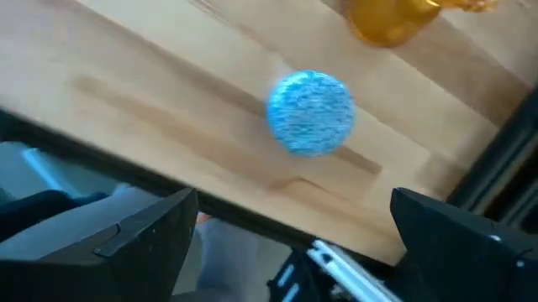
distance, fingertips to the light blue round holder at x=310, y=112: 93 mm.
